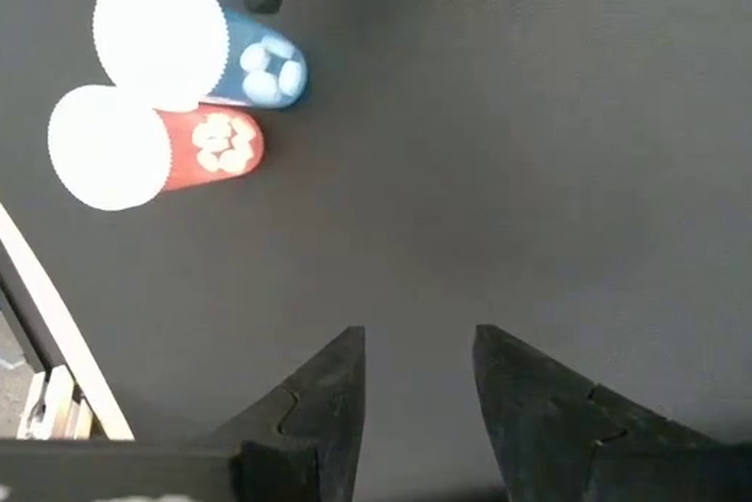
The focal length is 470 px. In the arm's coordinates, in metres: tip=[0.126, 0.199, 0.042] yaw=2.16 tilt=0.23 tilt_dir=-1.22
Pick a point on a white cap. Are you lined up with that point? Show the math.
White cap: pixel (109, 149)
Where the gripper would land: (440, 271)
Gap right in the picture ≈ -0.069 m
Gap up in the picture ≈ 0.043 m
Picture right, in the arm's axes = (cos(yaw), sin(yaw)) = (cos(2.16), sin(2.16)) = (-0.556, 0.831)
Picture up, in the arm's axes = (-sin(yaw), cos(yaw)) = (-0.831, -0.556)
Move = gap right × picture right + gap up × picture up = -0.069 × (-0.556, 0.831) + 0.043 × (-0.831, -0.556) = (0.003, -0.081) m
Target = tip + move = (0.126, 0.199) + (0.003, -0.081) = (0.129, 0.118) m
Distance to move = √(0.003² + (-0.081)²) = 0.081 m
Lined up (within 0.02 m)? 0.081 ≥ 0.02, so no
